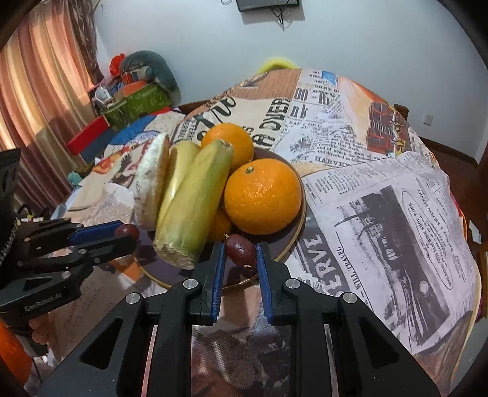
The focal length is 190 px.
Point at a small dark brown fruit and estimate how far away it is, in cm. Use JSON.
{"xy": [239, 248], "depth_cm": 12.0}
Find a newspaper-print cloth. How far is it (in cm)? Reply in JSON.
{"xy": [348, 251], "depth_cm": 13.8}
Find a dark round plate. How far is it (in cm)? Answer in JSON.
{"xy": [156, 269], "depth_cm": 15.1}
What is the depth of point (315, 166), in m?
0.21
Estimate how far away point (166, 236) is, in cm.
11.3
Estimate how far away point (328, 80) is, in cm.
40.0
